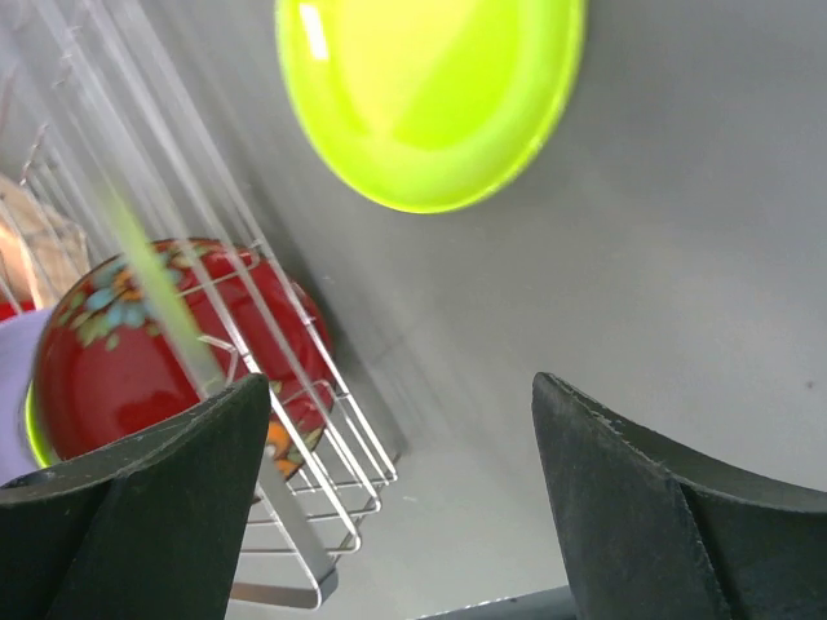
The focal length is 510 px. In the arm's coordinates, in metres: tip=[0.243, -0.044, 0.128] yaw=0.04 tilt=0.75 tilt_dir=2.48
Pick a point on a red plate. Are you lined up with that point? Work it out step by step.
Red plate: pixel (110, 380)
Spot straight below the gripper: (549, 276)
Gap right in the image ≈ -0.177 m
Gap up in the image ≈ -0.059 m
Image right, in the arm's axes = (cos(yaw), sin(yaw)) = (cos(0.04), sin(0.04)) = (0.999, 0.040)
Image up, in the arm's axes = (-sin(yaw), cos(yaw)) = (-0.040, 0.999)
Move = gap right · image right + gap up · image up = -0.177 · (0.999, 0.040) + (-0.059) · (-0.040, 0.999) = (-0.174, -0.066) m
New position = tip + move = (0.243, -0.044) + (-0.174, -0.066) = (0.069, -0.110) m
Distance to move = √((-0.174)² + (-0.066)²) = 0.186 m
Lined up (within 0.02 m)? 0.186 ≥ 0.02, so no
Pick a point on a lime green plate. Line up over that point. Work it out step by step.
Lime green plate: pixel (427, 100)
Spot straight below the gripper: (549, 276)
Gap right in the image ≈ -0.063 m
Gap up in the image ≈ 0.075 m
Image right, in the arm's axes = (cos(yaw), sin(yaw)) = (cos(0.04), sin(0.04)) = (0.999, 0.040)
Image up, in the arm's axes = (-sin(yaw), cos(yaw)) = (-0.040, 0.999)
Move = gap right · image right + gap up · image up = -0.063 · (0.999, 0.040) + 0.075 · (-0.040, 0.999) = (-0.066, 0.072) m
New position = tip + move = (0.243, -0.044) + (-0.066, 0.072) = (0.177, 0.028) m
Distance to move = √((-0.066)² + 0.072²) = 0.098 m
Lined up already (within 0.02 m)? 0.098 ≥ 0.02, so no
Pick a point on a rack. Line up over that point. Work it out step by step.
Rack: pixel (98, 119)
Spot straight below the gripper: (549, 276)
Gap right in the image ≈ -0.381 m
Gap up in the image ≈ 0.055 m
Image right, in the arm's axes = (cos(yaw), sin(yaw)) = (cos(0.04), sin(0.04)) = (0.999, 0.040)
Image up, in the arm's axes = (-sin(yaw), cos(yaw)) = (-0.040, 0.999)
Move = gap right · image right + gap up · image up = -0.381 · (0.999, 0.040) + 0.055 · (-0.040, 0.999) = (-0.383, 0.040) m
New position = tip + move = (0.243, -0.044) + (-0.383, 0.040) = (-0.140, -0.004) m
Distance to move = √((-0.383)² + 0.040²) = 0.385 m
Lined up already (within 0.02 m)? 0.385 ≥ 0.02, so no
